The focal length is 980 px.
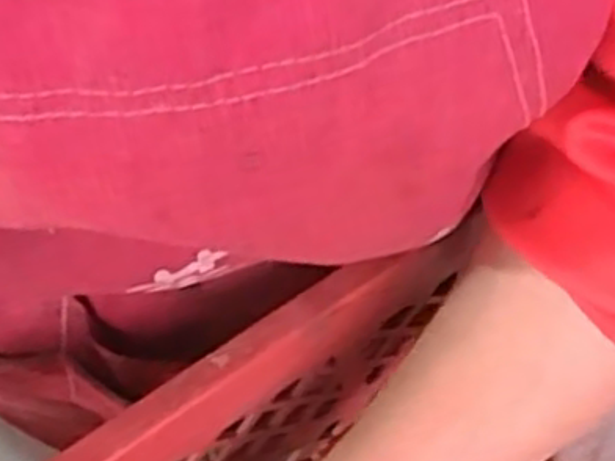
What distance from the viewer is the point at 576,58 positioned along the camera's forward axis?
239 mm

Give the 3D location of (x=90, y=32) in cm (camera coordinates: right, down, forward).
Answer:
(-4.1, -3.7, 19.2)

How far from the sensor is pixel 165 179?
228 mm

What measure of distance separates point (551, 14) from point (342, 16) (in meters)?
0.050

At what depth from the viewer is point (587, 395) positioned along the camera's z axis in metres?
0.314

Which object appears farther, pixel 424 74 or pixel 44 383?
pixel 44 383

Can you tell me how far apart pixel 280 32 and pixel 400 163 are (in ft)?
0.185

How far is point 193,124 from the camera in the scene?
215 mm

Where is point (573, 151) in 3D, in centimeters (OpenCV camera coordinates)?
(7.7, -2.3, 27.8)

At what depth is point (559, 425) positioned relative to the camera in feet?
1.056

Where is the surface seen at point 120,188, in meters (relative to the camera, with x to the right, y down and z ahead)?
(-0.042, -0.009, 0.230)

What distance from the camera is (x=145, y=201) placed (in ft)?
0.769

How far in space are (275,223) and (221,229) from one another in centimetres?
1.4

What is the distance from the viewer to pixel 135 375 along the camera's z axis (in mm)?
439

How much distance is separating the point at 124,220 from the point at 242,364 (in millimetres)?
152

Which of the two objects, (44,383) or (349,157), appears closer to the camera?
(349,157)

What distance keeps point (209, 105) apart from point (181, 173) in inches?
0.88

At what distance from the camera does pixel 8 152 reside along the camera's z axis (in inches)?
8.59

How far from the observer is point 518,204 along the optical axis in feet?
1.004

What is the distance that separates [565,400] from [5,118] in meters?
0.198
